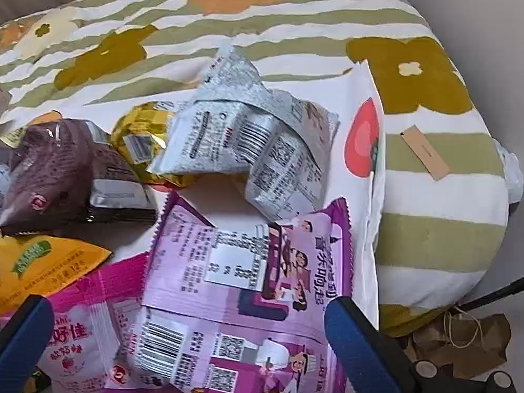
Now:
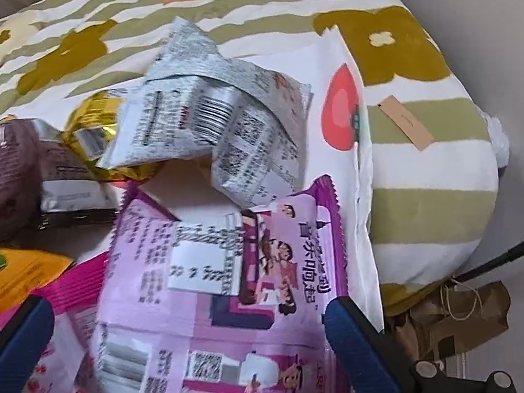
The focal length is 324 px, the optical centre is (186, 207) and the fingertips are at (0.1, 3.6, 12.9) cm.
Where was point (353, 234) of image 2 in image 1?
[361, 251]
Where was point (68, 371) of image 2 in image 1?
[101, 352]
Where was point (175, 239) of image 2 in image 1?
[214, 242]
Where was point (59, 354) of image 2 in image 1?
[95, 337]
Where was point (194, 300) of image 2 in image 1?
[225, 293]
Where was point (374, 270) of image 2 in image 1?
[375, 283]
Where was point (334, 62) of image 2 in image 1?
[361, 95]
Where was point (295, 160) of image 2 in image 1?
[318, 183]
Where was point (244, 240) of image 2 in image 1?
[270, 247]
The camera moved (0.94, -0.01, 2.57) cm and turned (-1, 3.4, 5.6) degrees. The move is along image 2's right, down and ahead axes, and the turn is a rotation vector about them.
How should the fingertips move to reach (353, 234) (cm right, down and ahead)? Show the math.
In image 1: (361, 251)
Lens distortion: too large to triangulate
Estimated depth ~ 12.6 cm
Right of the camera ~ 7.2 cm
Down from the camera ~ 1.2 cm
From the fingertips = (right, down, depth) - fingertips = (7.2, 1.2, 12.6) - (0.1, 3.6, 12.9) = (7.1, -2.4, -0.3) cm
Would closing now pinch that exact spot? no
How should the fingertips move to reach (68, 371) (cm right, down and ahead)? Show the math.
In image 1: (101, 352)
Lens distortion: too large to triangulate
Estimated depth ~ 13.0 cm
Right of the camera ~ -5.5 cm
Down from the camera ~ 7.7 cm
From the fingertips = (right, down, depth) - fingertips = (-5.5, 7.7, 13.0) - (0.1, 3.6, 12.9) = (-5.6, 4.1, 0.1) cm
Would closing now pinch that exact spot? no
